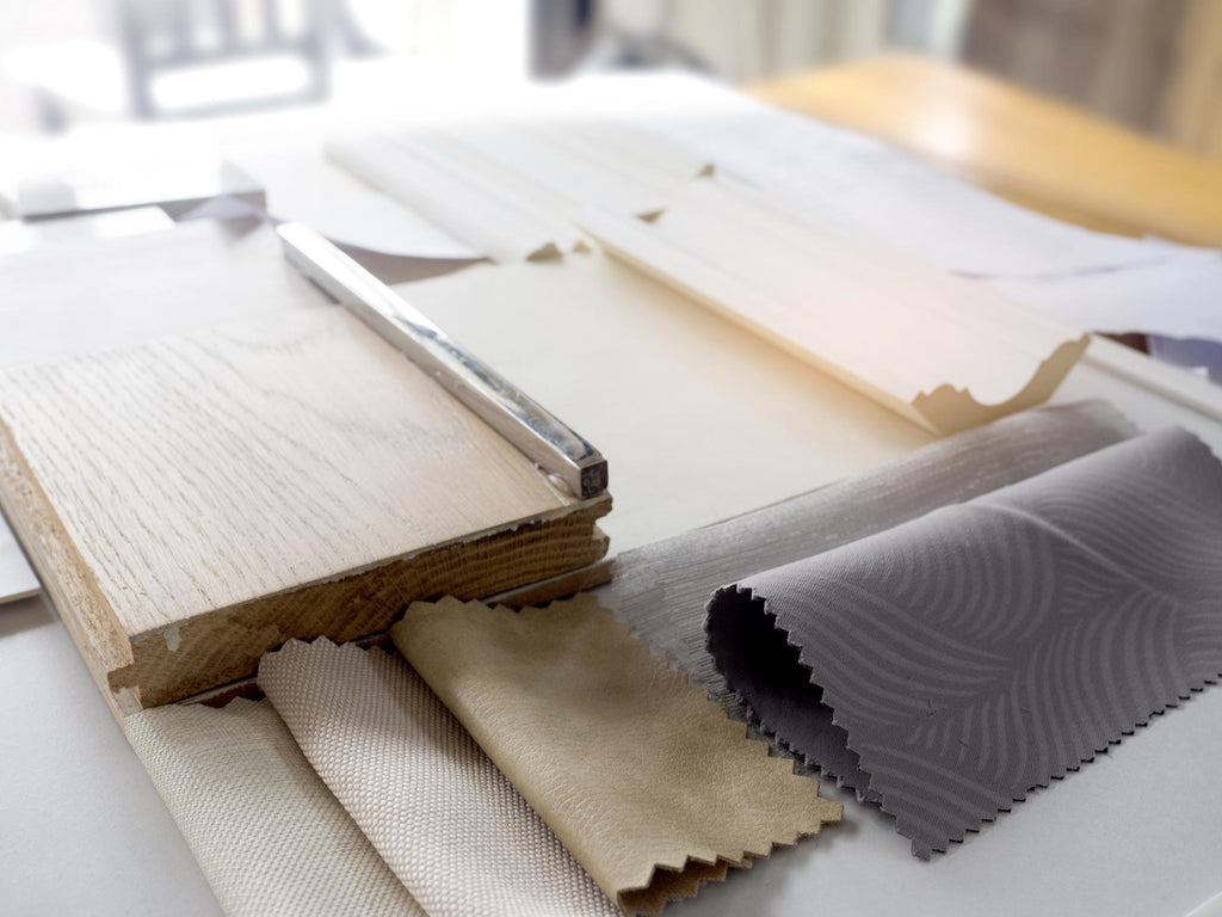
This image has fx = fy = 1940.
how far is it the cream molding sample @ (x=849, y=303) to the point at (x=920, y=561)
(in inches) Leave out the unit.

8

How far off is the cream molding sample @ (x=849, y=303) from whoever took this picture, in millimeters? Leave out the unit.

746

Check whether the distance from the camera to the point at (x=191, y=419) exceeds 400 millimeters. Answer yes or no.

yes

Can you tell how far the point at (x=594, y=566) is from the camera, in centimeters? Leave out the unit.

60

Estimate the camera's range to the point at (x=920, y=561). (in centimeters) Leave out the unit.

57

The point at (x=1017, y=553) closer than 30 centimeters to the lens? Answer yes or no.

no

